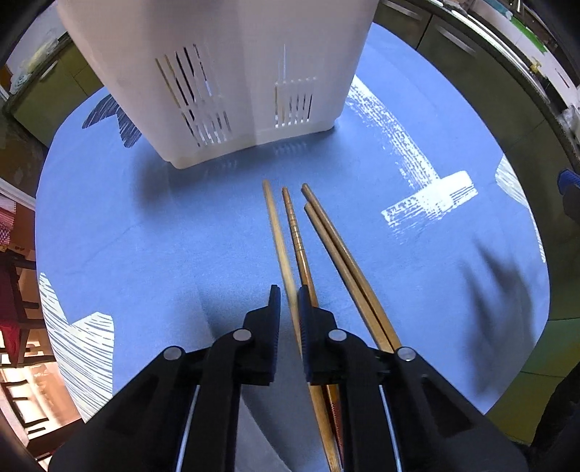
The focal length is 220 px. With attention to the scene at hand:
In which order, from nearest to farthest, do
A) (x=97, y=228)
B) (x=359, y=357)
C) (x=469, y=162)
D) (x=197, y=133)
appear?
1. (x=359, y=357)
2. (x=197, y=133)
3. (x=97, y=228)
4. (x=469, y=162)

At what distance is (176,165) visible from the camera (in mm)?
143

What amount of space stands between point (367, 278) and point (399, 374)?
0.277 ft

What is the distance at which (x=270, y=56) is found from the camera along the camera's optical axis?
0.080 m

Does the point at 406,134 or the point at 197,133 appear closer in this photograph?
the point at 197,133

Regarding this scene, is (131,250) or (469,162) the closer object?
(131,250)

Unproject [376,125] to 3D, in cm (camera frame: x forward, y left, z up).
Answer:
(16.7, -7.7, 9.9)

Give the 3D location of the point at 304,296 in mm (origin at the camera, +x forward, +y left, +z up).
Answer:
(112, -9, -30)

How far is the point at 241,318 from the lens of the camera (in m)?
0.129

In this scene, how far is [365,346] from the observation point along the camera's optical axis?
7.1cm

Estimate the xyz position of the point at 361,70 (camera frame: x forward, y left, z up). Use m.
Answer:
(0.188, -0.083, 0.187)

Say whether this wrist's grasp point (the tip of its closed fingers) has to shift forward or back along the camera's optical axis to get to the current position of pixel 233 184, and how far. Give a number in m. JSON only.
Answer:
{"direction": "forward", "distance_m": 0.019}

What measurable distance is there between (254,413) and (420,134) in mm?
265

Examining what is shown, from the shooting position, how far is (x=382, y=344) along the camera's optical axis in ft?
0.415

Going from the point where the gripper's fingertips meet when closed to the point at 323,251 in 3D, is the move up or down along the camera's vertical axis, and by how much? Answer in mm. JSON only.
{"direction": "up", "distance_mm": 26}

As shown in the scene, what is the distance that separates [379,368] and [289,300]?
7.5 centimetres

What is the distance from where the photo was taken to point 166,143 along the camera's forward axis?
4.58 inches

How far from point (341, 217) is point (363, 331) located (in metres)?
0.077

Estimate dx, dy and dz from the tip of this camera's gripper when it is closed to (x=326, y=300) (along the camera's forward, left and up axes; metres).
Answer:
(0.003, -0.024, -0.004)

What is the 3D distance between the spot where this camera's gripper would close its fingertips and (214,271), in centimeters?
4.9

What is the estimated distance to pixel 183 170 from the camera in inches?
5.99

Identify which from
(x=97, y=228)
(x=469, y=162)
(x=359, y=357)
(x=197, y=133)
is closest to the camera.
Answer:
(x=359, y=357)

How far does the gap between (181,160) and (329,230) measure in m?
0.115

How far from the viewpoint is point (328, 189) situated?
0.151 m

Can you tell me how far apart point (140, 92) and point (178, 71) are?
0.071ft

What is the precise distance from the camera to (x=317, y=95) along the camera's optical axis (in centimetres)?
11.7

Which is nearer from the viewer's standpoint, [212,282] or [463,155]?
[212,282]
